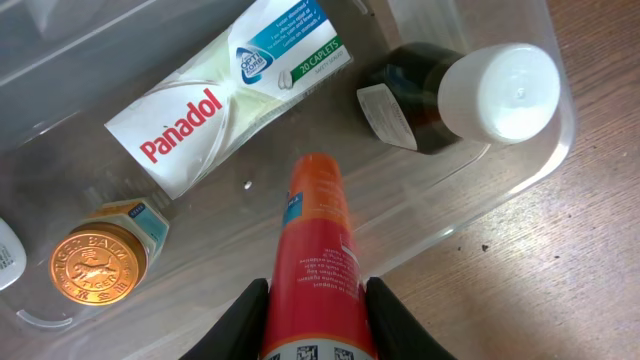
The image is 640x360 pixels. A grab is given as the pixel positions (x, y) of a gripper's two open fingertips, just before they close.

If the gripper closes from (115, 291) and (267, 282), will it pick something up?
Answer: No

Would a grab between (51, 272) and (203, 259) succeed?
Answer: Yes

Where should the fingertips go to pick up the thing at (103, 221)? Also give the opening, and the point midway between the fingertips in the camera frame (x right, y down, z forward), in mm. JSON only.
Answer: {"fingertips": [[76, 199], [165, 280]], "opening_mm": 64, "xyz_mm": [-109, 34, 178]}

